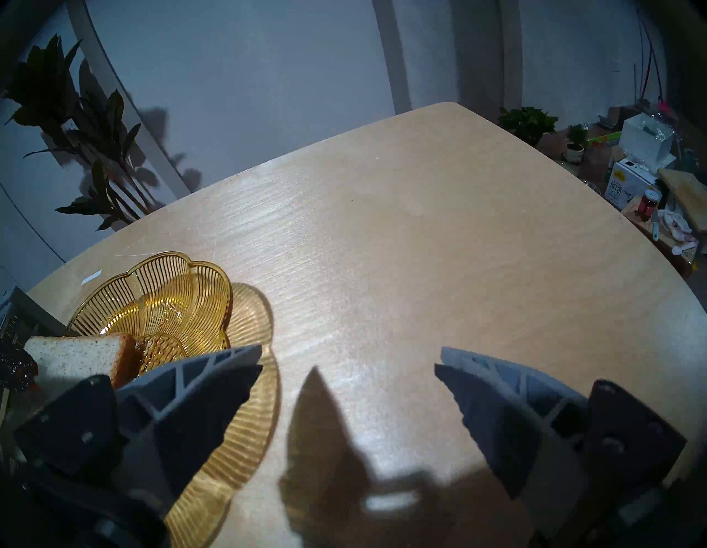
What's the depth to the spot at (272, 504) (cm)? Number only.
10.7
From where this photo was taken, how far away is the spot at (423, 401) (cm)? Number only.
12.1
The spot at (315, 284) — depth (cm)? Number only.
18.7
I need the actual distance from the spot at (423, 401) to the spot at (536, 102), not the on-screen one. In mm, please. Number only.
2022
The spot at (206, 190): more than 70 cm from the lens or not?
nope
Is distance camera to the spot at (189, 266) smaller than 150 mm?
nope
